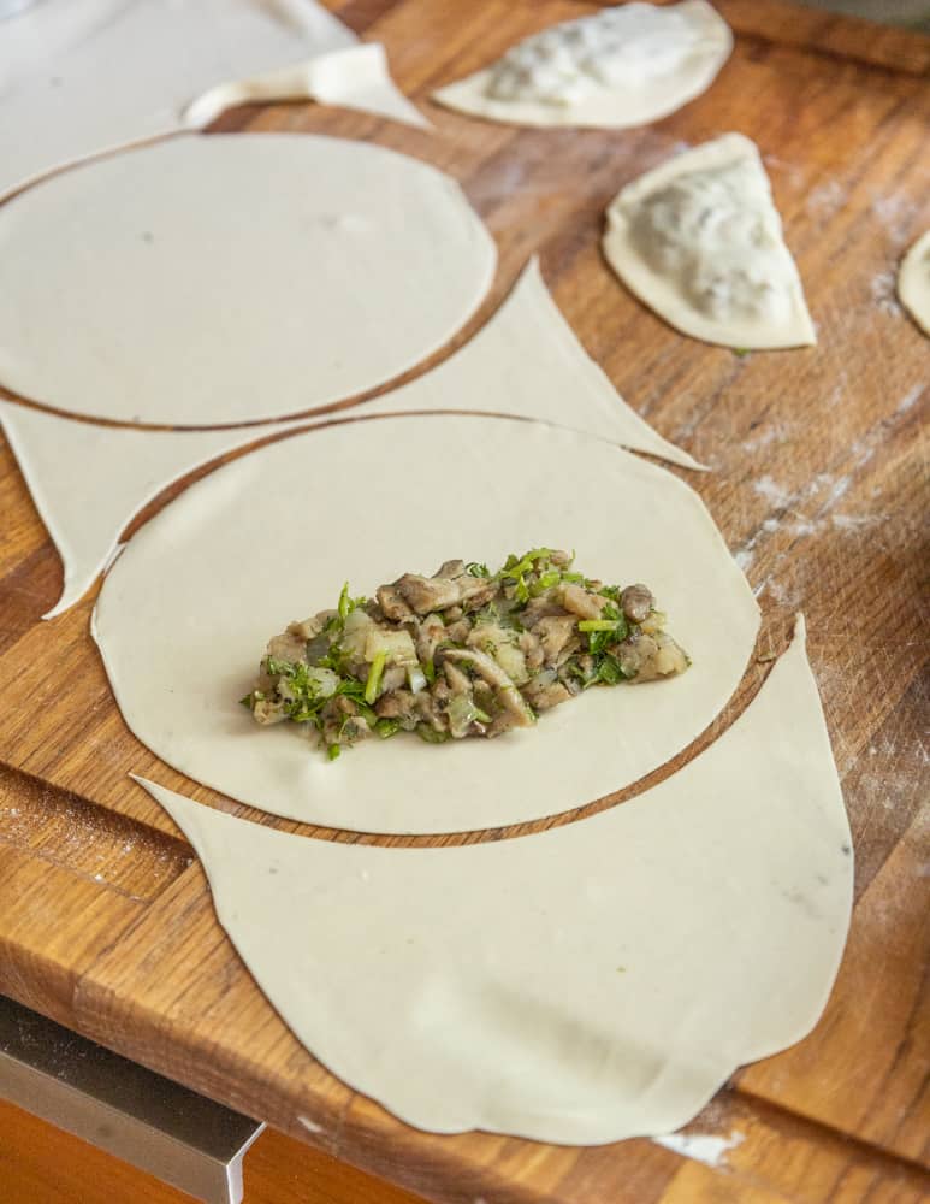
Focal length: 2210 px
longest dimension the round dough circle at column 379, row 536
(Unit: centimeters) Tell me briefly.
About 14.6 centimeters.
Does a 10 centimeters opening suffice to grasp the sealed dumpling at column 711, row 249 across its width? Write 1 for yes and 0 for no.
1
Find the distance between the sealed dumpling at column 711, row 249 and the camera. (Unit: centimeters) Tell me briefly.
Approximately 58.0 centimeters.
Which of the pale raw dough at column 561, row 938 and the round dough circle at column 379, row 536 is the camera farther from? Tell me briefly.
I'd go with the round dough circle.
